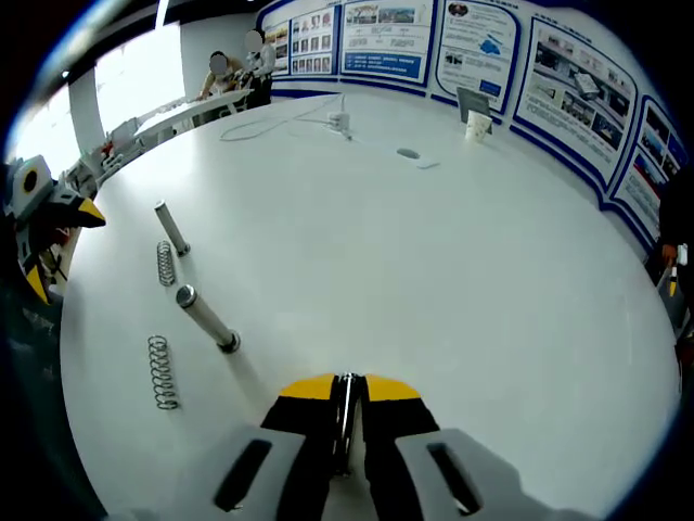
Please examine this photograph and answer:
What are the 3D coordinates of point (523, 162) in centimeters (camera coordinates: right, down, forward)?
(49.3, -30.2, 46.6)

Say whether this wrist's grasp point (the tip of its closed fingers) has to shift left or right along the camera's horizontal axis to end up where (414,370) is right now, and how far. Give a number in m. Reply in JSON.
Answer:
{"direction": "right", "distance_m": 0.035}

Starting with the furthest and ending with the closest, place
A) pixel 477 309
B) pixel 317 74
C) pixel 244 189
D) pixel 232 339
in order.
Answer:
pixel 317 74 → pixel 244 189 → pixel 477 309 → pixel 232 339

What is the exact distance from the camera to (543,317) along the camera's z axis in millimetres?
153

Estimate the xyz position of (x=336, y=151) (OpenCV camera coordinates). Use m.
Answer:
(-0.023, -0.184, 0.329)

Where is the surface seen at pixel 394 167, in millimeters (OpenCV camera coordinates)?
(61, -143, 301)

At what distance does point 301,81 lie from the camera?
8.353 feet

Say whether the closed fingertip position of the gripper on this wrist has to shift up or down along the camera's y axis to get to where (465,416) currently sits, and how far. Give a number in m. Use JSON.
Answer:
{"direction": "down", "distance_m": 0.030}

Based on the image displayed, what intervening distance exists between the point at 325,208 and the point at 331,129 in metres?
0.283

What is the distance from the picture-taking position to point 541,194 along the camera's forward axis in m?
0.333

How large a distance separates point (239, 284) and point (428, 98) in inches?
90.70

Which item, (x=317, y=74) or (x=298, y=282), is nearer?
(x=298, y=282)

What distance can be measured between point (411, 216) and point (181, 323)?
23.2 centimetres

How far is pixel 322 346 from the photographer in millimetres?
136

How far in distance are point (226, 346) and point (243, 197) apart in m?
0.181

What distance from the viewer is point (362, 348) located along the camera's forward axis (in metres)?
0.136

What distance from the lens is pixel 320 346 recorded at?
0.136 metres

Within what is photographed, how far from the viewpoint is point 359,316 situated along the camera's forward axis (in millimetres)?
151

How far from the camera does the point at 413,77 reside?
1558 millimetres

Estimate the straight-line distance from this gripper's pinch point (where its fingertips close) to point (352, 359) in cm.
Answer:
0.9

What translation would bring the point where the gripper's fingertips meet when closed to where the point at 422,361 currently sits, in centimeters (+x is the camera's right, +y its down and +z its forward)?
(4.1, -0.2, 0.6)

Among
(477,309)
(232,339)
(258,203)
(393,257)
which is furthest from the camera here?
(258,203)

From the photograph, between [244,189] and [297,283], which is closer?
[297,283]

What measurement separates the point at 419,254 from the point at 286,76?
4.143 meters

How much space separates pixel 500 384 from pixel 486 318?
5.4 cm

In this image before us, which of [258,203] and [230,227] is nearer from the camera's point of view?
[230,227]

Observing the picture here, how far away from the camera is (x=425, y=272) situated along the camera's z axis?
17.9cm
